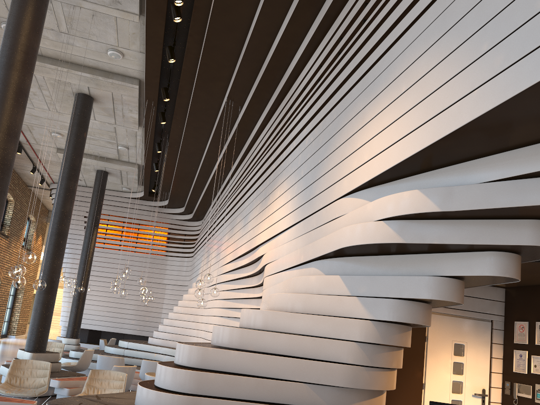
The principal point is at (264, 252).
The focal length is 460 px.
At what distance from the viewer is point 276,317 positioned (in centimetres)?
396

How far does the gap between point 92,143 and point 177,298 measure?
6537 mm

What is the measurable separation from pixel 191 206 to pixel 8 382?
1023cm

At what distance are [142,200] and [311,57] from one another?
1285 cm

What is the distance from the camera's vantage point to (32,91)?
32.3ft

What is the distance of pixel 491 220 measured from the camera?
307cm

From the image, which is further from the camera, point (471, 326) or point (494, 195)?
point (471, 326)

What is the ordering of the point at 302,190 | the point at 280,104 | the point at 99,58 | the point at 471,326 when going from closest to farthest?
the point at 302,190, the point at 471,326, the point at 280,104, the point at 99,58

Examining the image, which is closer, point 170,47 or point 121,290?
point 170,47

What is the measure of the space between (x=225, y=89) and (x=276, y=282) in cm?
429

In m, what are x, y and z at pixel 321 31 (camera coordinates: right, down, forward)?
(0.68, -2.67, 5.60)

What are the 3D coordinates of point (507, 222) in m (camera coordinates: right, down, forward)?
(1.58, -0.20, 3.02)

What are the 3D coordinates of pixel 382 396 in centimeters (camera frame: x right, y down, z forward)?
(99, 121, 392)

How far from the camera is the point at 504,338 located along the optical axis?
5.87 meters

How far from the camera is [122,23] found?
292 inches

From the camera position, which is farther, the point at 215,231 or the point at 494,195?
the point at 215,231

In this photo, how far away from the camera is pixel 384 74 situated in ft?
12.2

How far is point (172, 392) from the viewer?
3.58m

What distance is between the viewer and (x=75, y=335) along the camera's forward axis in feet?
45.9

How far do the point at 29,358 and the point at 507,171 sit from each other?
28.0ft

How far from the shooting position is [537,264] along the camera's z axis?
14.4 feet

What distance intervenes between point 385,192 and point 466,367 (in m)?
3.17

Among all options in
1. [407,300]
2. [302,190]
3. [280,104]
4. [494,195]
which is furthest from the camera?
[280,104]
